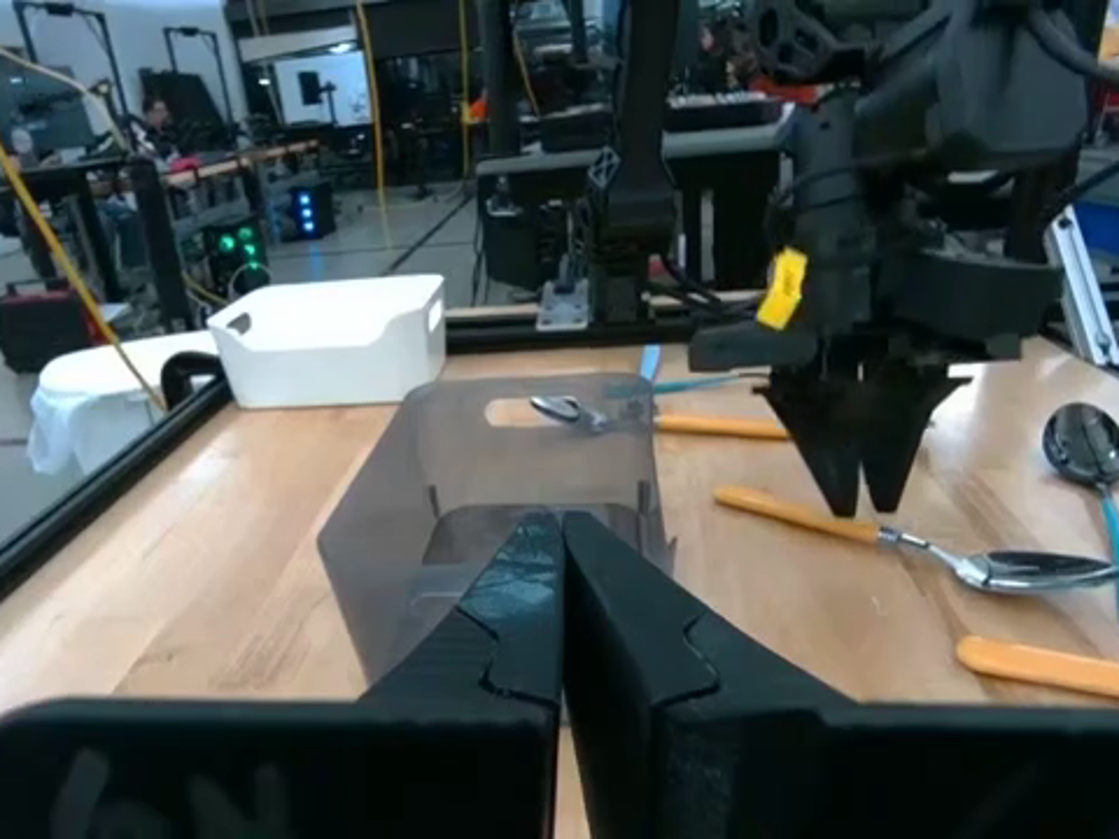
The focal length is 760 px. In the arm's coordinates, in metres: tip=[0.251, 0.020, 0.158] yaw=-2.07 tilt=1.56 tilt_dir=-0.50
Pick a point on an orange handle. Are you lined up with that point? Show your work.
Orange handle: at (1003, 660)
Spot straight below the gripper: below the picture
Offset right in the picture ~ 0.184 m
Offset up in the picture ~ 0.155 m
Picture right, in the arm's axes = (cos(yaw), sin(yaw)) = (cos(-2.07), sin(-2.07)) = (-0.479, -0.878)
Picture up, in the arm's axes = (-sin(yaw), cos(yaw)) = (0.878, -0.479)
Move = offset right * picture right + offset up * picture up = 0.184 * (-0.479, -0.878) + 0.155 * (0.878, -0.479) = (0.048, -0.236) m
New position = tip + move = (0.251, 0.020) + (0.048, -0.236) = (0.299, -0.216) m
Distance to move = sqrt(0.048**2 + (-0.236)**2) = 0.241 m
Lined up (within 0.02 m)? 0.241 >= 0.02, so no
